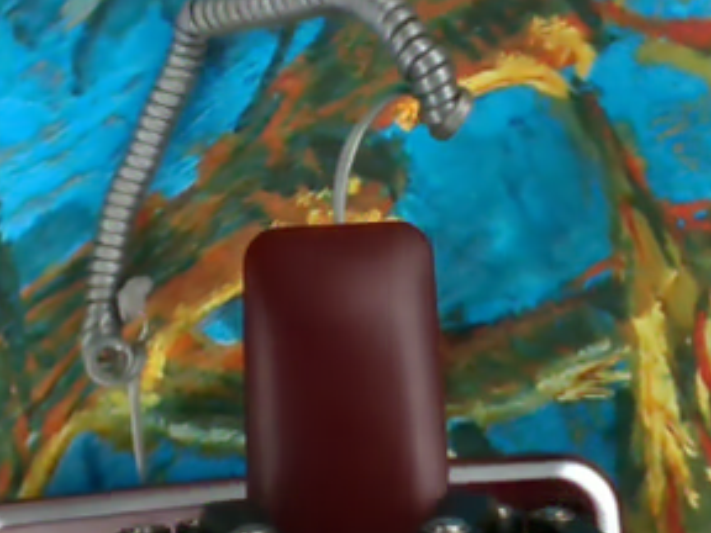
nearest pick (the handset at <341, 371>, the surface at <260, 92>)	the handset at <341, 371>
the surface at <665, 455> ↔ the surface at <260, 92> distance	0.19 m
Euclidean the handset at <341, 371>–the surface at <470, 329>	0.23 m
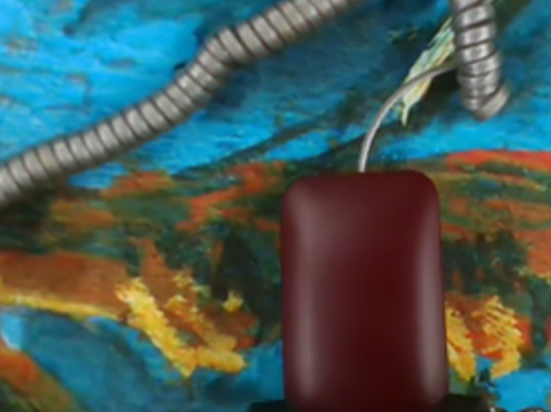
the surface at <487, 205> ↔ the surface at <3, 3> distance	0.16 m
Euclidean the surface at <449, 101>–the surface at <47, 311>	0.14 m
